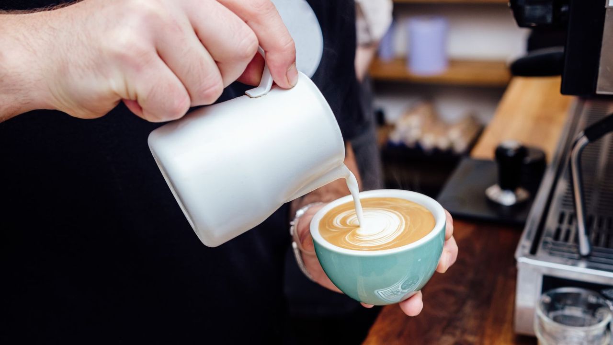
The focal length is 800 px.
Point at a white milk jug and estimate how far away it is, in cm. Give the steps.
Position in the image: (249, 157)
Endpoints: (172, 190), (334, 118)
Span in pixels = sqrt((334 - 172)^2 + (190 - 118)^2) = 177 px
Physical span ≈ 10.9 cm
Distance = focal length * physical span / span in pixels = 800 * 10.9 / 177 = 49.3 cm
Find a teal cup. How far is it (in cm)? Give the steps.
Position in the image: (385, 262)
Endpoints: (324, 270), (444, 240)
Span in pixels = sqrt((444 - 324)^2 + (270 - 240)^2) = 124 px
Physical span ≈ 8.4 cm
Distance = focal length * physical span / span in pixels = 800 * 8.4 / 124 = 54.2 cm
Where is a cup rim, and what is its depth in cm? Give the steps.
Position in the image: (383, 194)
Endpoints: (311, 231), (444, 211)
Span in pixels = sqrt((444 - 311)^2 + (231 - 211)^2) = 134 px
Physical span ≈ 9.8 cm
Distance = focal length * physical span / span in pixels = 800 * 9.8 / 134 = 58.5 cm
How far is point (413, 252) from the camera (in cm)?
52.7
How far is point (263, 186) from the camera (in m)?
0.495
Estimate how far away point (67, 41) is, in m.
0.457
